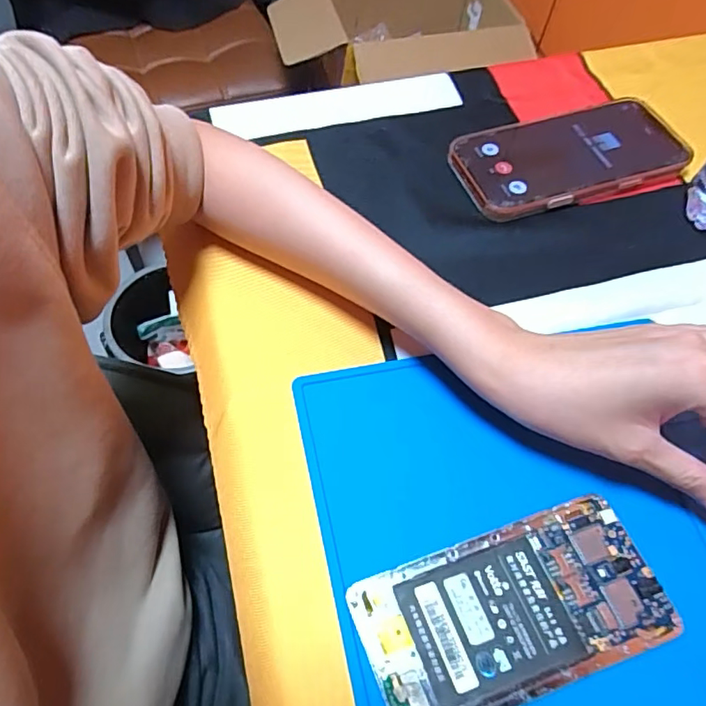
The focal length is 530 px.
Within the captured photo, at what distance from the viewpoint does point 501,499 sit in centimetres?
28.0

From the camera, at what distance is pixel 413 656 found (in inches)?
9.14

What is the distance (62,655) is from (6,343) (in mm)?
212

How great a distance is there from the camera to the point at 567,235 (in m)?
0.387

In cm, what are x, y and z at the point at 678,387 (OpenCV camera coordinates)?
(13.9, 1.7, 24.2)

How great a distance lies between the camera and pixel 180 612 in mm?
394

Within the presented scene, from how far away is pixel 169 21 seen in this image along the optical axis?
111.4 centimetres

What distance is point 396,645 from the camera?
0.769ft

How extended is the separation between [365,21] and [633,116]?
75.9 centimetres

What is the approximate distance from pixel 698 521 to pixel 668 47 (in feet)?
1.447

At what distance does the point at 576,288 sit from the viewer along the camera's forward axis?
0.361 metres

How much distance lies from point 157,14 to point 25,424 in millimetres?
1129

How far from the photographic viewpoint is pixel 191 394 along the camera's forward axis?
49.1 centimetres

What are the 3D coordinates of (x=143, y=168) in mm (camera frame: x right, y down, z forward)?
(-109, -94, 271)

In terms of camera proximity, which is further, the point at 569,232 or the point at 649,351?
the point at 569,232

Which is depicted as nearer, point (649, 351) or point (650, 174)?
point (649, 351)

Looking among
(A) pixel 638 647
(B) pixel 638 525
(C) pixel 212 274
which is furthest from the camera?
(C) pixel 212 274

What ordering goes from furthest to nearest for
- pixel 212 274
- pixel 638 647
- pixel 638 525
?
pixel 212 274 → pixel 638 525 → pixel 638 647

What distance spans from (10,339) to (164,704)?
28.8 cm

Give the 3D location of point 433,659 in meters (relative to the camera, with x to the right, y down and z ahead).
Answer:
(0.036, 0.139, 0.234)

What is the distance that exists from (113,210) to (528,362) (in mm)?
216

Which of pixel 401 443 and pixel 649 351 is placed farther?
pixel 401 443

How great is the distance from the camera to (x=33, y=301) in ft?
0.777
